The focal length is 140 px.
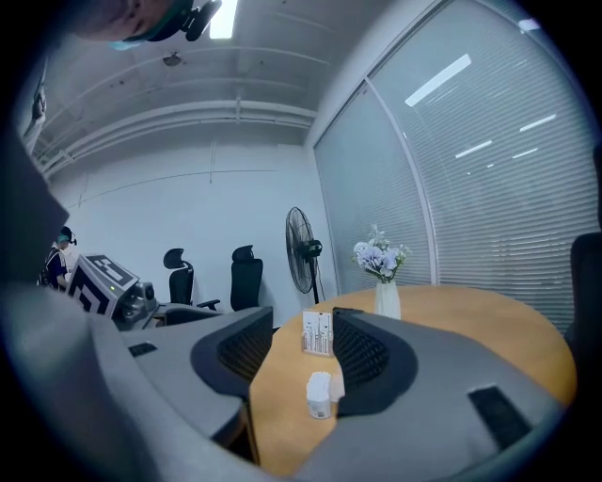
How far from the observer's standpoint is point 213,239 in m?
1.506

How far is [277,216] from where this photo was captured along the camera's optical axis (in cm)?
175.5

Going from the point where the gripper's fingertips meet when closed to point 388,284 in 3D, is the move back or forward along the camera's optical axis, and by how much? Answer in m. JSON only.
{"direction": "forward", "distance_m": 0.207}

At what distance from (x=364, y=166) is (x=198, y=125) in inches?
99.03

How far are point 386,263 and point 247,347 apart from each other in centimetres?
31.3

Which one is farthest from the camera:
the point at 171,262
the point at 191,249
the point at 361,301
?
the point at 191,249

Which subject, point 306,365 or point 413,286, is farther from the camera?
point 413,286

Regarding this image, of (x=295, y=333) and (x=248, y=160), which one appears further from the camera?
(x=248, y=160)

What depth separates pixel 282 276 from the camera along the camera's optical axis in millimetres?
1670

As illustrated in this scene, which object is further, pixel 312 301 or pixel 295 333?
pixel 312 301

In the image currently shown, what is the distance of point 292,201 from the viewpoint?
1840 mm

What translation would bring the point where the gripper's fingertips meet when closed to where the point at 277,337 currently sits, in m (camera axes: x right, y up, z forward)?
(-0.088, -0.332, 0.370)

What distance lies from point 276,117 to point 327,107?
70.0cm

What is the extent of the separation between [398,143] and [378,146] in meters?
0.178

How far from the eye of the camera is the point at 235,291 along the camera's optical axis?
135.4 cm

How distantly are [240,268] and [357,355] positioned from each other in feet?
4.969

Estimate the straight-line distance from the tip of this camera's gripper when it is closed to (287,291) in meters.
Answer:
1.673

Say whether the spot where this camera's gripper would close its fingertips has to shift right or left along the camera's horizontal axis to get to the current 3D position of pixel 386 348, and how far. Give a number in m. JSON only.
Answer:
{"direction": "right", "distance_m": 0.049}

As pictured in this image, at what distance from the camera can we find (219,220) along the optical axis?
61.16 inches

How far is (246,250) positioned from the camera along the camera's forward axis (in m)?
1.388

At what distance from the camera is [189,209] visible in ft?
4.780

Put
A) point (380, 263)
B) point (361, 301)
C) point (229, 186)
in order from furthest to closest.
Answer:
point (229, 186) > point (361, 301) > point (380, 263)

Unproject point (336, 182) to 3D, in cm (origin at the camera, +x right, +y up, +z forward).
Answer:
(38.1, 61.0, 148.2)

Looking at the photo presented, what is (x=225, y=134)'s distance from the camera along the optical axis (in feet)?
5.635

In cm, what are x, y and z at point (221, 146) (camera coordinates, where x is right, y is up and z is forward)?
(-115.4, 131.2, 167.8)

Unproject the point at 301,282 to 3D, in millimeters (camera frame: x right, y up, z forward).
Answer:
(-2, -437, 1328)
